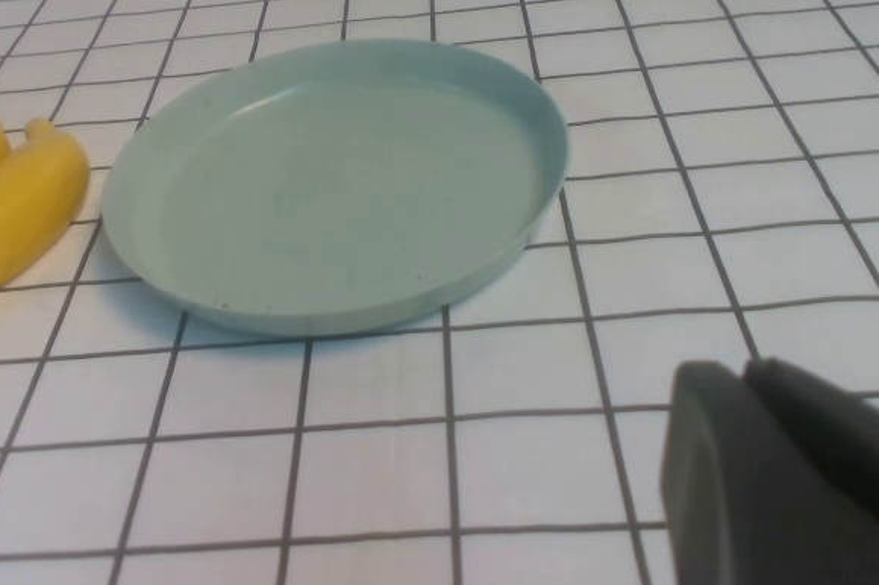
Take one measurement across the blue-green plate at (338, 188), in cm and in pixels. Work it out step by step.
True size ≈ 18.6 cm
Opposite edges: (104, 221), (568, 155)
Size in the image = √((568 − 104)² + (221 − 155)²) = 469 px
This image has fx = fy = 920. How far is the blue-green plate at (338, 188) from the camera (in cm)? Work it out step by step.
Distance from the camera = focal length × true size ÷ size in the image = 920 × 18.6 ÷ 469 = 36.5 cm
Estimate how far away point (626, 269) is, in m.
0.332
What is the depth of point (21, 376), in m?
0.333
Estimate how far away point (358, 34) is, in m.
0.495
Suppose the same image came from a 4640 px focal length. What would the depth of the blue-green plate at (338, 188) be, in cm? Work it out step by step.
Distance from the camera = focal length × true size ÷ size in the image = 4640 × 18.6 ÷ 469 = 184.0 cm
